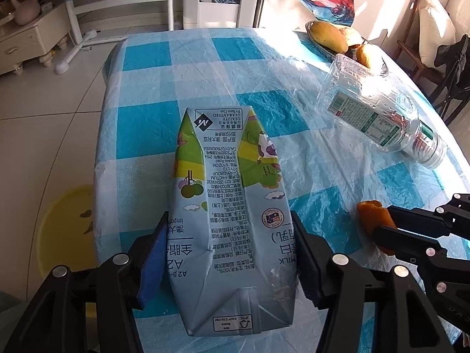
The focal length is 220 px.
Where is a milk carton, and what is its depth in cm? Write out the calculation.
Pixel: (225, 213)
Opposite edges: (167, 224), (292, 218)
Apparent size = sqrt((292 - 167)^2 + (224 - 218)^2) = 125 px
Actual size ≈ 6.1 cm
Depth = focal length * actual size / apparent size = 220 * 6.1 / 125 = 10.7 cm
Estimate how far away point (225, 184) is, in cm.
11.5
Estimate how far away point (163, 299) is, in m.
0.109
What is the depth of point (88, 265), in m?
0.388
